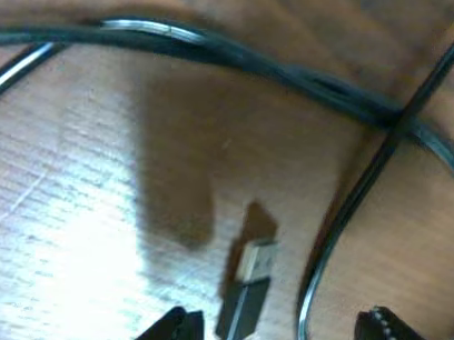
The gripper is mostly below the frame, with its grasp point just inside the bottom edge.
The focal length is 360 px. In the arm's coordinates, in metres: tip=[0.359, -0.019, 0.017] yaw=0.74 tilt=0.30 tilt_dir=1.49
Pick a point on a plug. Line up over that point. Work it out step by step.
Plug: at (257, 261)
Where the gripper would land: (260, 282)
Gap right in the picture ≈ -0.001 m
Gap up in the picture ≈ 0.008 m
Picture right, in the arm's axes = (cos(yaw), sin(yaw)) = (cos(0.74), sin(0.74)) = (0.738, 0.674)
Picture up, in the arm's axes = (-sin(yaw), cos(yaw)) = (-0.674, 0.738)
Move = gap right × picture right + gap up × picture up = -0.001 × (0.738, 0.674) + 0.008 × (-0.674, 0.738) = (-0.006, 0.005) m
Goal = tip + move = (0.359, -0.019) + (-0.006, 0.005) = (0.353, -0.014) m
Distance to move = √((-0.006)² + 0.005²) = 0.008 m
Already lined up (within 0.02 m)? 0.008 < 0.02, so yes
